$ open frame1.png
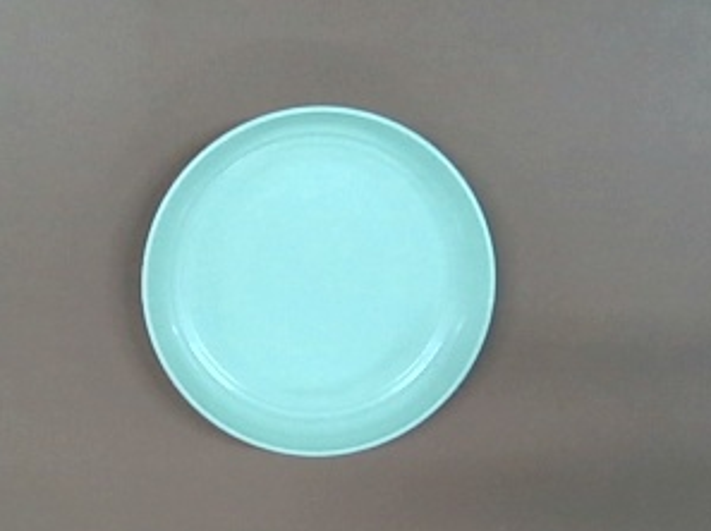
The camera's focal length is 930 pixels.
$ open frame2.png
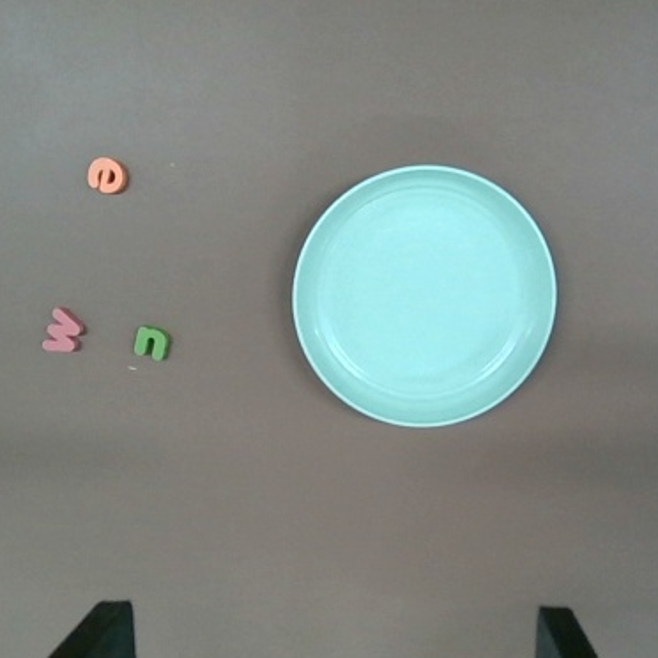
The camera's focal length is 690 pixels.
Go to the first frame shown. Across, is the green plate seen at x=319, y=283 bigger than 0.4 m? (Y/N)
N

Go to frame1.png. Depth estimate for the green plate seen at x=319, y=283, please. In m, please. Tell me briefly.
Around 0.540 m.

